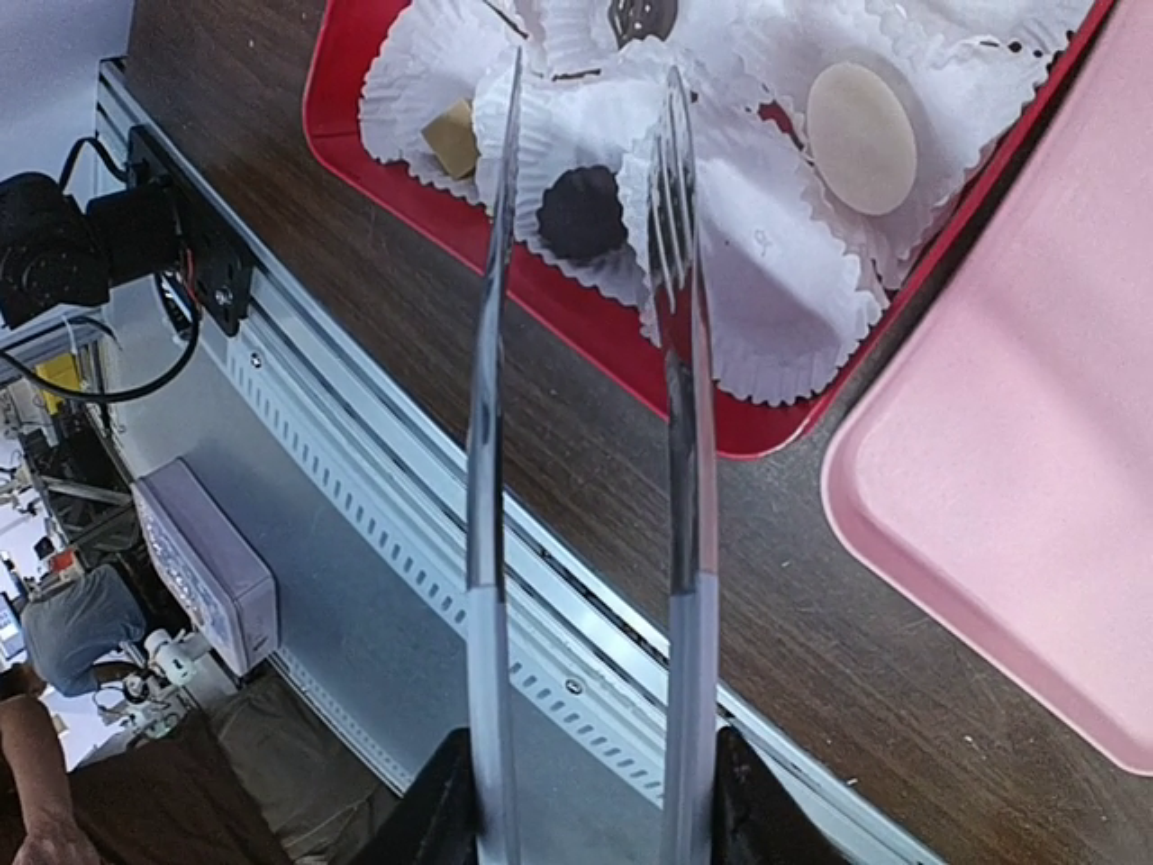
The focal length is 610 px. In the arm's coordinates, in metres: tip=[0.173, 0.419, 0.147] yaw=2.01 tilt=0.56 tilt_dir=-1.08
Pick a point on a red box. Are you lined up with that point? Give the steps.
Red box: pixel (602, 328)
Where the gripper would land: (594, 755)
Error right in the picture ≈ -0.050 m
Error up in the picture ≈ 0.044 m
Picture right, in the arm's axes = (cos(yaw), sin(yaw)) = (cos(2.01), sin(2.01)) = (-0.425, 0.905)
Picture up, in the arm's axes = (-sin(yaw), cos(yaw)) = (-0.905, -0.425)
Move = error right × picture right + error up × picture up = -0.050 × (-0.425, 0.905) + 0.044 × (-0.905, -0.425) = (-0.019, -0.064) m
Target = tip + move = (0.173, 0.419) + (-0.019, -0.064) = (0.154, 0.355) m
Distance to move = √((-0.019)² + (-0.064)²) = 0.067 m
Lined up (within 0.02 m)? 0.067 ≥ 0.02, so no
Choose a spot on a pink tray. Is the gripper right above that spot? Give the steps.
Pink tray: pixel (991, 469)
Where the gripper would land: (594, 755)
Error right in the picture ≈ 0.062 m
Error up in the picture ≈ 0.007 m
Picture right, in the arm's axes = (cos(yaw), sin(yaw)) = (cos(2.01), sin(2.01)) = (-0.425, 0.905)
Picture up, in the arm's axes = (-sin(yaw), cos(yaw)) = (-0.905, -0.425)
Move = error right × picture right + error up × picture up = 0.062 × (-0.425, 0.905) + 0.007 × (-0.905, -0.425) = (-0.033, 0.053) m
Target = tip + move = (0.173, 0.419) + (-0.033, 0.053) = (0.140, 0.472) m
Distance to move = √((-0.033)² + 0.053²) = 0.062 m
Lined up (within 0.02 m)? 0.062 ≥ 0.02, so no
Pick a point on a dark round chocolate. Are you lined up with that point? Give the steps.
Dark round chocolate: pixel (579, 217)
Where the gripper would land: (594, 755)
Error right in the picture ≈ -0.068 m
Error up in the picture ≈ 0.072 m
Picture right, in the arm's axes = (cos(yaw), sin(yaw)) = (cos(2.01), sin(2.01)) = (-0.425, 0.905)
Picture up, in the arm's axes = (-sin(yaw), cos(yaw)) = (-0.905, -0.425)
Move = error right × picture right + error up × picture up = -0.068 × (-0.425, 0.905) + 0.072 × (-0.905, -0.425) = (-0.036, -0.092) m
Target = tip + move = (0.173, 0.419) + (-0.036, -0.092) = (0.137, 0.327) m
Distance to move = √((-0.036)² + (-0.092)²) = 0.099 m
Lined up (within 0.02 m)? 0.099 ≥ 0.02, so no
